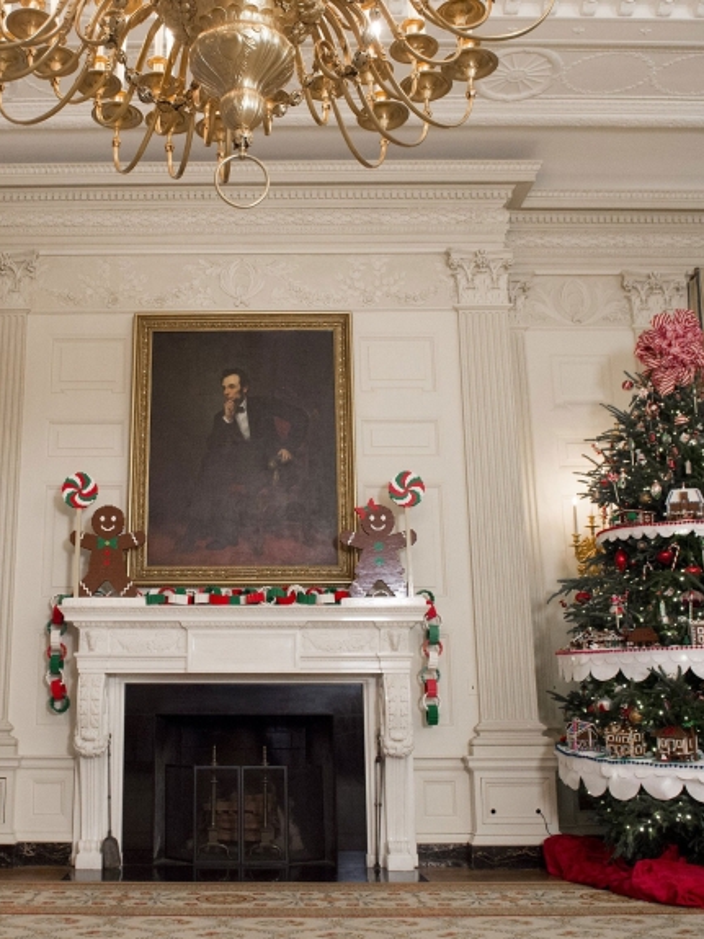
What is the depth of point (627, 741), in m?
5.01
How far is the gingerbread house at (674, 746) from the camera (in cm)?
485.5
